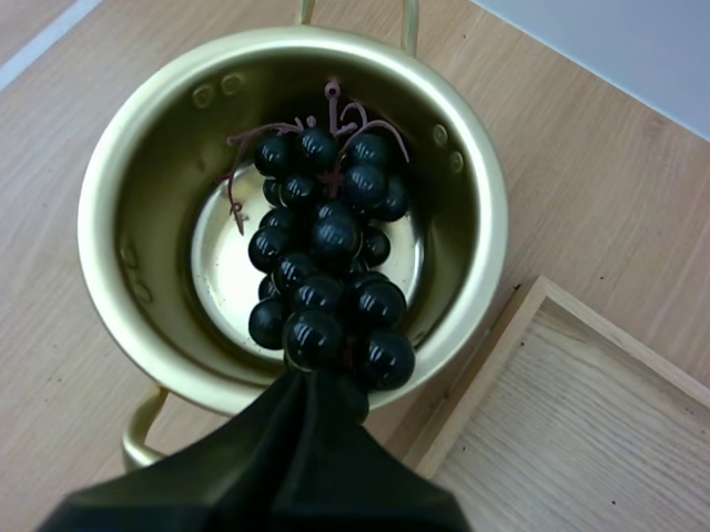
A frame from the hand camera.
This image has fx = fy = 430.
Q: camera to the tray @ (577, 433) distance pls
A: About 20.9cm.
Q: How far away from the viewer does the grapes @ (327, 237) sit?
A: About 16.9cm.
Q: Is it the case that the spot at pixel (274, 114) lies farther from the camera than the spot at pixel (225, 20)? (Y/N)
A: N.
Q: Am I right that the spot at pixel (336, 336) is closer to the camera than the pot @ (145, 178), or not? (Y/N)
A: Y.
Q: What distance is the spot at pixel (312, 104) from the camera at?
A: About 21.7cm.
